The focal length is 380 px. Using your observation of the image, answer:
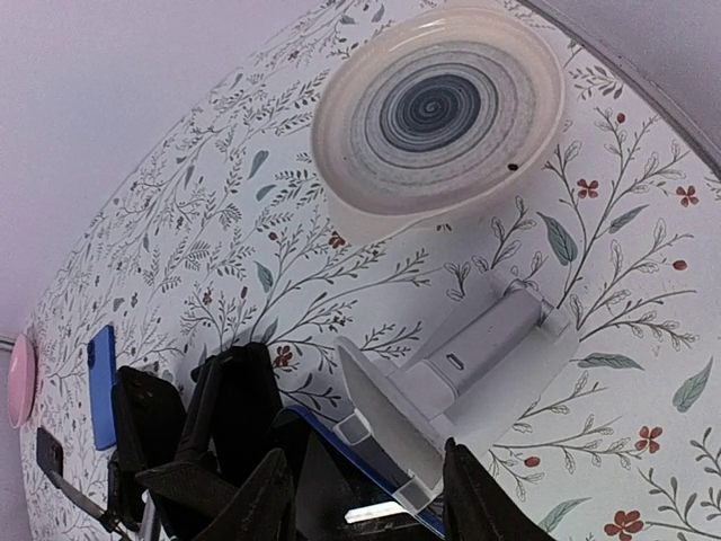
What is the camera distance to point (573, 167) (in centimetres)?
19.9

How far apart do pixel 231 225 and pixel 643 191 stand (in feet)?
1.04

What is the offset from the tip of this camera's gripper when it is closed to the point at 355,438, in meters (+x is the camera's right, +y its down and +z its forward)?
(-0.005, 0.043, 0.108)

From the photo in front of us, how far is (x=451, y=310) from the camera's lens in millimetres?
213

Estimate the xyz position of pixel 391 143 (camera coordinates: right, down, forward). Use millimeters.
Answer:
(20, -86, 256)

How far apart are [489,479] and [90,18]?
52.7 centimetres

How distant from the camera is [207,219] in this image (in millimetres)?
354

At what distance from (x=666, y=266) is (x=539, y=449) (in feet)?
0.38

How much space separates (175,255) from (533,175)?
1.108ft

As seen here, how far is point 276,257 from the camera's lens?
291 millimetres

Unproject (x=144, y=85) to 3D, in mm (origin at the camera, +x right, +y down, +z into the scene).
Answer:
(-280, -236, 402)

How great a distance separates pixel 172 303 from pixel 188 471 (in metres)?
0.21

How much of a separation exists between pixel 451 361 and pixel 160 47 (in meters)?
0.47

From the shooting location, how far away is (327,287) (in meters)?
0.26

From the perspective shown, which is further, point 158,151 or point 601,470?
point 158,151

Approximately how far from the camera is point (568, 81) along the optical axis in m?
0.21

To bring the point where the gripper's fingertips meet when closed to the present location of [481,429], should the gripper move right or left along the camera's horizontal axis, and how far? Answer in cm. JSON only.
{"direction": "right", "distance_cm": 5.6}

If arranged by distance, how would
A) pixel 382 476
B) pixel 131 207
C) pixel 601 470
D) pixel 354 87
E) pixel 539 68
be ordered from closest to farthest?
pixel 601 470
pixel 382 476
pixel 539 68
pixel 354 87
pixel 131 207

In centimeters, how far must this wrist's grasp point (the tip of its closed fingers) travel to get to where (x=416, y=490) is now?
9.6

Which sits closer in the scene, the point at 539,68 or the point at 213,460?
the point at 213,460

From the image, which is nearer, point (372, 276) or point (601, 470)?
point (601, 470)

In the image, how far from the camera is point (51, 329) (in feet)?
1.75

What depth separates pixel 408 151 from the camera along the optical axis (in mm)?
247

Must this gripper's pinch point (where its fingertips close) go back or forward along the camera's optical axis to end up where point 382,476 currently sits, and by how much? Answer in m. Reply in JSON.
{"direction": "forward", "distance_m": 0.091}

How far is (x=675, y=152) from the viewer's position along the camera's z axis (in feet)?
0.55

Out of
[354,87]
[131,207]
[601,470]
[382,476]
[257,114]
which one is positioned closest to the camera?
[601,470]

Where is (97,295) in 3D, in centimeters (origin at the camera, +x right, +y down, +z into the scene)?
(-36.9, 3.8, 44.7)
